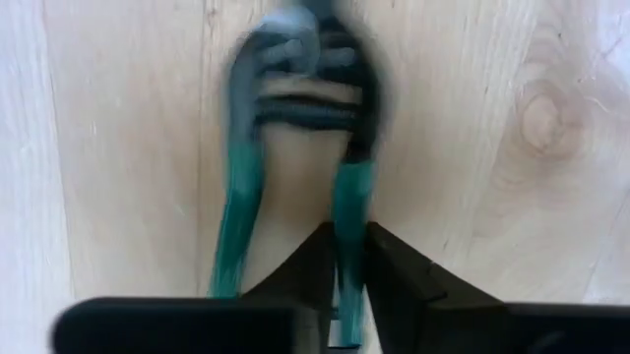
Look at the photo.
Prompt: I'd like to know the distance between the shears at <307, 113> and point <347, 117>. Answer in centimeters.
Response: about 1 cm

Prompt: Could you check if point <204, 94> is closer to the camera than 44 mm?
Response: no

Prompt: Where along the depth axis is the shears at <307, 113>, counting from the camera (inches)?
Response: about 3 in

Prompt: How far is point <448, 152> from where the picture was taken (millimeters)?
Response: about 100 mm

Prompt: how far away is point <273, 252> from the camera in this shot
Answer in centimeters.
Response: about 10 cm

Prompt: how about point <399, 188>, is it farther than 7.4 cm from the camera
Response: yes

